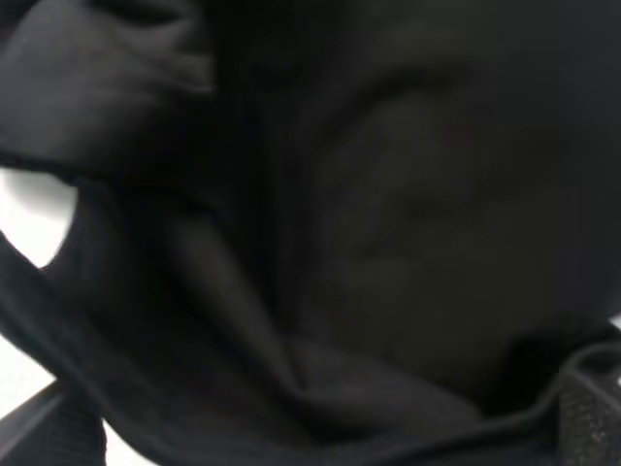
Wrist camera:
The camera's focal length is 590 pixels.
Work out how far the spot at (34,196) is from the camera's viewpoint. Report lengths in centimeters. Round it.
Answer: The spot at (34,196) sits about 22 cm away.
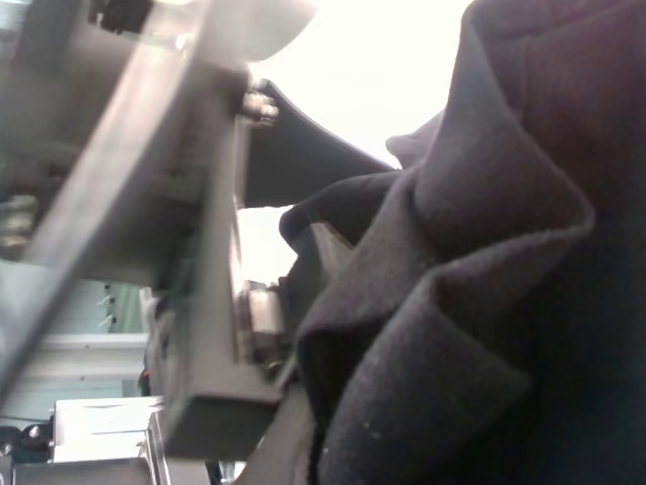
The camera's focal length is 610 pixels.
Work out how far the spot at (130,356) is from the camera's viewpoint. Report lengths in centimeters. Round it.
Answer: The spot at (130,356) sits about 123 cm away.
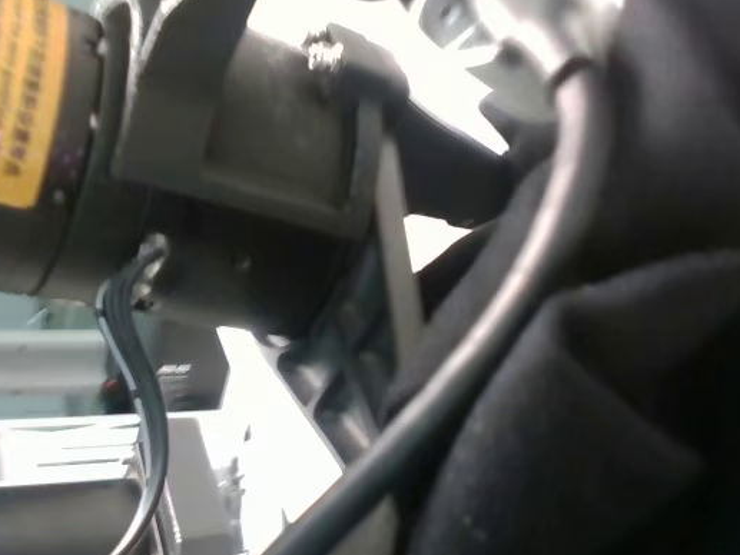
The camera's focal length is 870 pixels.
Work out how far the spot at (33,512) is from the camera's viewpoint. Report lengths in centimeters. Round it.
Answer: The spot at (33,512) sits about 42 cm away.
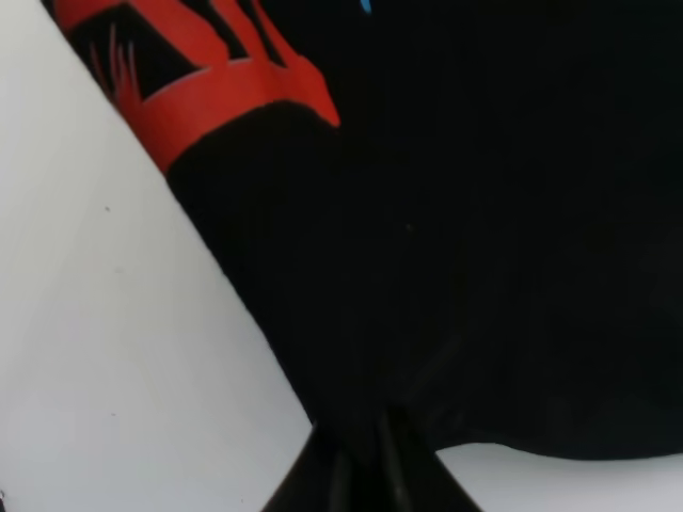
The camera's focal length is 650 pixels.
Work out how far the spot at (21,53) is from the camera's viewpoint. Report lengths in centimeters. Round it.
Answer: The spot at (21,53) sits about 25 cm away.
